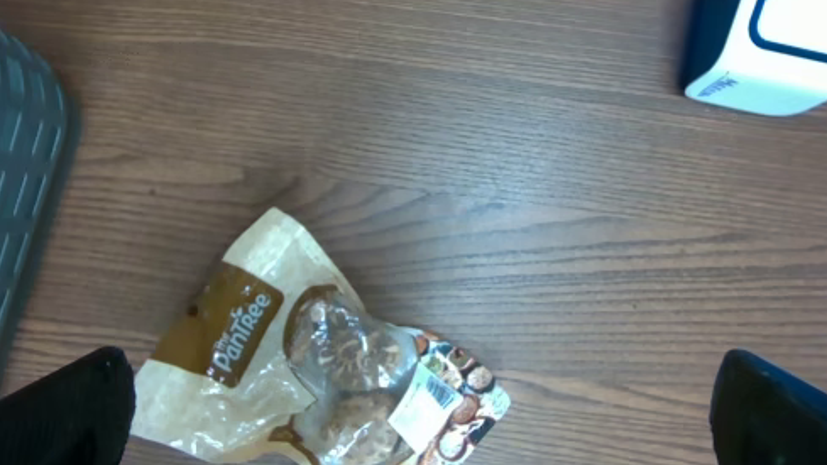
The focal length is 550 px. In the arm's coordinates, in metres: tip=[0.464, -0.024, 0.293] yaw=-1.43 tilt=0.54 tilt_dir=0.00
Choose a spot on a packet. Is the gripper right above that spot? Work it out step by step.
Packet: pixel (279, 372)
Where the gripper would land: (380, 266)
Gap right in the picture: about -0.064 m
Gap up in the picture: about -0.066 m
Picture right, in the arm's axes = (cos(yaw), sin(yaw)) = (cos(-1.43), sin(-1.43)) = (0.140, -0.990)
Picture up, in the arm's axes = (-sin(yaw), cos(yaw)) = (0.990, 0.140)
Move = gap right * picture right + gap up * picture up = -0.064 * (0.140, -0.990) + (-0.066) * (0.990, 0.140) = (-0.074, 0.054) m
New position = tip + move = (0.464, -0.024) + (-0.074, 0.054) = (0.390, 0.030) m
Distance to move = sqrt((-0.074)^2 + 0.054^2) = 0.092 m
Lined up (within 0.02 m)? 0.092 >= 0.02, so no
